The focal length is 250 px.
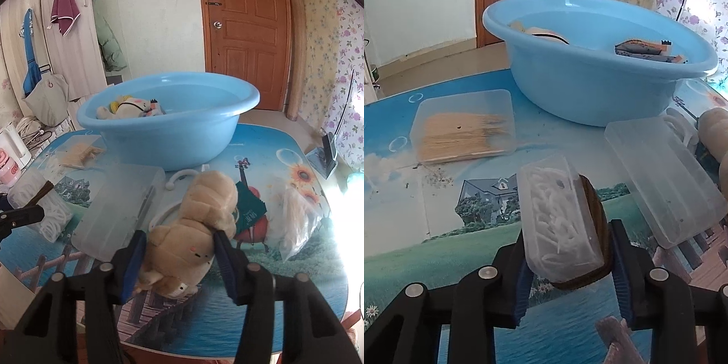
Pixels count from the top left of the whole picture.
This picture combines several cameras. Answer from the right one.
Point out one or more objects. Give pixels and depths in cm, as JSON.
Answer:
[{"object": "table", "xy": [379, 214], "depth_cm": 16.8}]

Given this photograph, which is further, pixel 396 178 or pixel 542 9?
pixel 542 9

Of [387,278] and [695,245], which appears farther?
[695,245]

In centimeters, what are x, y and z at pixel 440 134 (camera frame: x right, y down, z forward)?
(-8.5, -3.6, 18.4)

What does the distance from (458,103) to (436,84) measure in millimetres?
110

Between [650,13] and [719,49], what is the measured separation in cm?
120.3

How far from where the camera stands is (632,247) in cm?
9.4

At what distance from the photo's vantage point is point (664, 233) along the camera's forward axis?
0.151 metres

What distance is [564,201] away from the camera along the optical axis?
0.103 meters

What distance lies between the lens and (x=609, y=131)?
193 millimetres

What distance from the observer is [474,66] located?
1319 millimetres

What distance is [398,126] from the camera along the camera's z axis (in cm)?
23.1

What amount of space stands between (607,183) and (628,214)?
0.105ft

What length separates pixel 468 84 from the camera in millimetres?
278

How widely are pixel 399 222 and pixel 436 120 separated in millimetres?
87

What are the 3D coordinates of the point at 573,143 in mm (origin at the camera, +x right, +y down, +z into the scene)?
(25, -35, 224)

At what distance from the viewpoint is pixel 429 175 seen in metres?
0.194

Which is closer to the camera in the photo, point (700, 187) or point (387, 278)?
point (387, 278)
